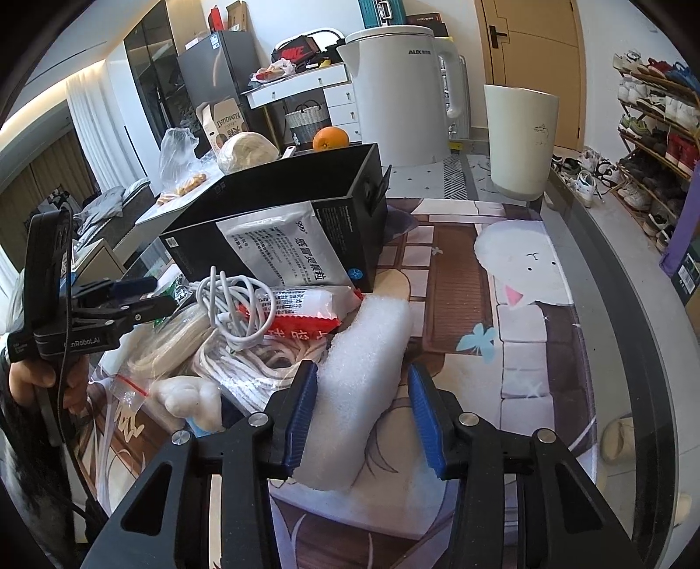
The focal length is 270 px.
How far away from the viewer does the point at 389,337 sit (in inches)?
4.86

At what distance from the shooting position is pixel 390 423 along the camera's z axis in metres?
0.126

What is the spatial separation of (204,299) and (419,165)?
33.9 cm

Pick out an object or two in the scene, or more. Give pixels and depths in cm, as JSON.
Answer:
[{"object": "white foam block", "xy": [363, 371], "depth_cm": 11.0}]

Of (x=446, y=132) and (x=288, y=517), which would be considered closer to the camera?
(x=288, y=517)

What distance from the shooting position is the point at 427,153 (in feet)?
1.131

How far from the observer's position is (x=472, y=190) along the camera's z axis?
27.9cm

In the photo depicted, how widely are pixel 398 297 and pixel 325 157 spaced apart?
0.156 m

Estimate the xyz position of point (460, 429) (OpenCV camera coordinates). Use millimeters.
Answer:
(29, 38, 71)

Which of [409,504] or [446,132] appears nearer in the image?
[409,504]

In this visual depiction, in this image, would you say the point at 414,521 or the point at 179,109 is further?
the point at 179,109

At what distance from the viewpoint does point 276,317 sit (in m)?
0.126

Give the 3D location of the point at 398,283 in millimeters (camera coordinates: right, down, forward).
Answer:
(25, -14, 192)

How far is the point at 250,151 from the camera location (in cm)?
44.6

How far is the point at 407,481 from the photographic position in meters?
0.104

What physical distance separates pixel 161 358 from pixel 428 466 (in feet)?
0.536

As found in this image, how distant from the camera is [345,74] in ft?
4.372

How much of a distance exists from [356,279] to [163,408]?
15.2 cm
